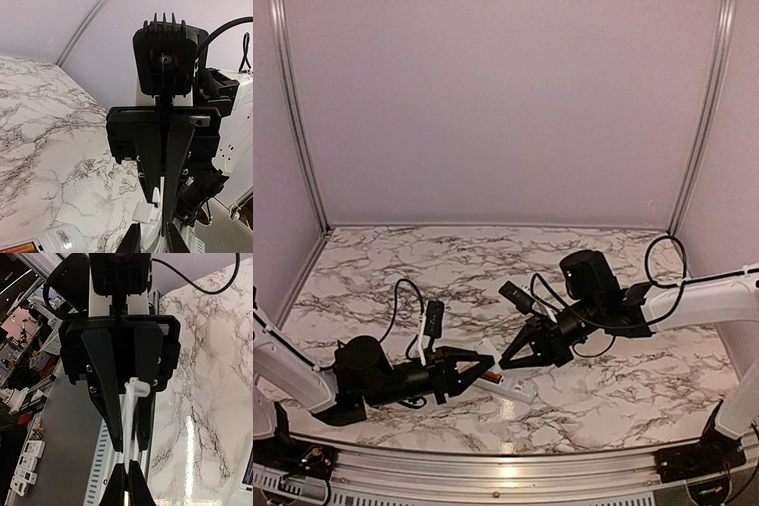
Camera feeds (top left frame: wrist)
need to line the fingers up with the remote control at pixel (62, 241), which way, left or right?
left

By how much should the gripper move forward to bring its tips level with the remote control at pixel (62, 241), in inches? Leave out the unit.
2.0

